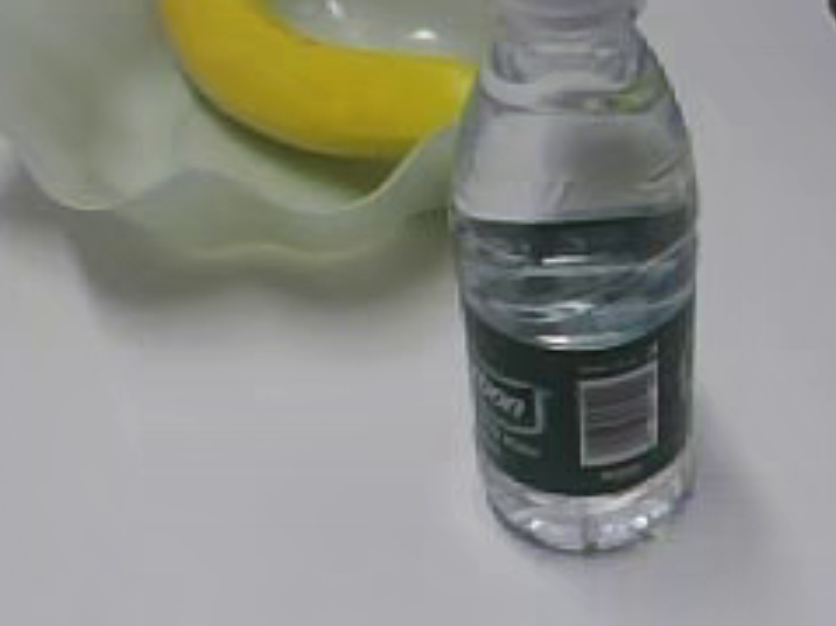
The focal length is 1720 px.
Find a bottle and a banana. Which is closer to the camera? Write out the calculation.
Bottle: at (571, 169), depth ≈ 36.9 cm
Banana: at (337, 99), depth ≈ 53.7 cm
Depths: 36.9 < 53.7
Answer: bottle
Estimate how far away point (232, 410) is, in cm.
49.3
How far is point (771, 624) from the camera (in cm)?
43.4
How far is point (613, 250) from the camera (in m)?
0.382
